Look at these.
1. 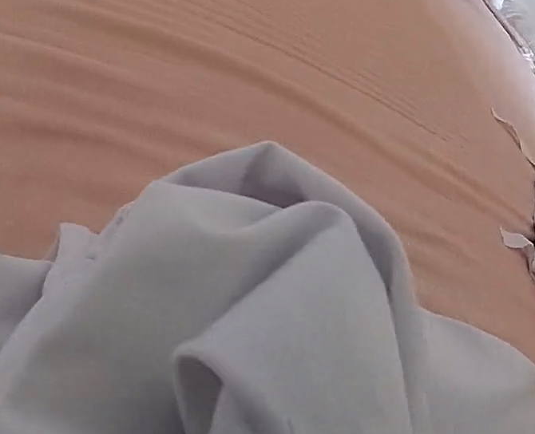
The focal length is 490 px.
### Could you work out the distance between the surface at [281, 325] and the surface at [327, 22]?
31.0 centimeters

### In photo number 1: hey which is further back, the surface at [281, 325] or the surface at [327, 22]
The surface at [327, 22]

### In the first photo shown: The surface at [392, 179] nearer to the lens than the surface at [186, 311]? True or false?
False

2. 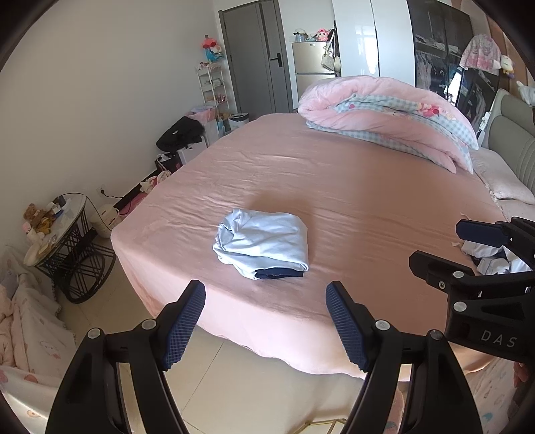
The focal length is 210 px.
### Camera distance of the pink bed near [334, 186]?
62.3 centimeters

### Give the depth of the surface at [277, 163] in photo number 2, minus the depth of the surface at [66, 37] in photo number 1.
58.7 centimeters

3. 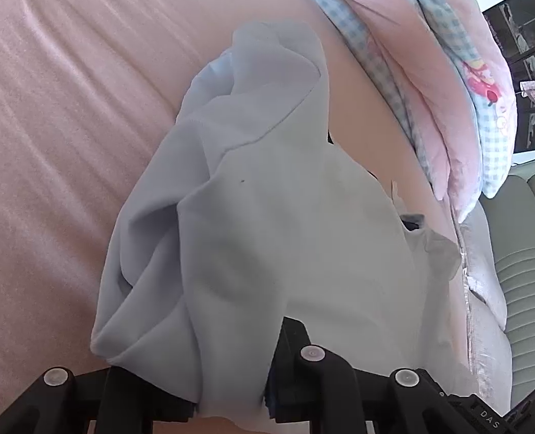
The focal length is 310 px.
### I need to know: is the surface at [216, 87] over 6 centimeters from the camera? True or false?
True

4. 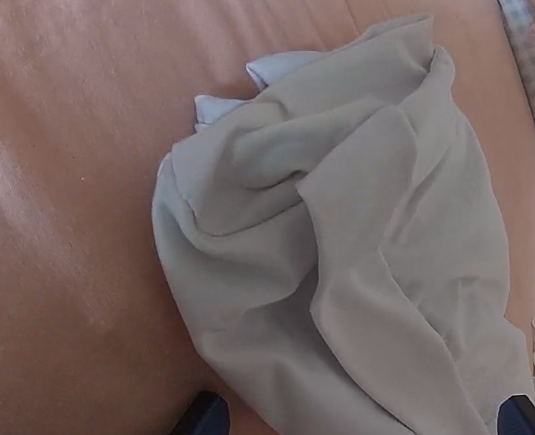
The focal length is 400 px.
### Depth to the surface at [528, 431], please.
7.2 centimeters

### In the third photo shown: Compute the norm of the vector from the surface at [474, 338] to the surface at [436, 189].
39.5 centimeters

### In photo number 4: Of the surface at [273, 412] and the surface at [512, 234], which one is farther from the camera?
The surface at [512, 234]

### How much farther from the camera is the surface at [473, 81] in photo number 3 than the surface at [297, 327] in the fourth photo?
46.6 centimeters

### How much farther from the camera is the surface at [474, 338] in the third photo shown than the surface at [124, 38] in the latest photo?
49.5 centimeters

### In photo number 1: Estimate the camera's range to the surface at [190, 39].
23.4 centimeters

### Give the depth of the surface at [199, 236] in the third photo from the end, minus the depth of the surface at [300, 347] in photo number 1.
45.7 centimeters

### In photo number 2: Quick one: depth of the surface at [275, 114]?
140.5 centimeters

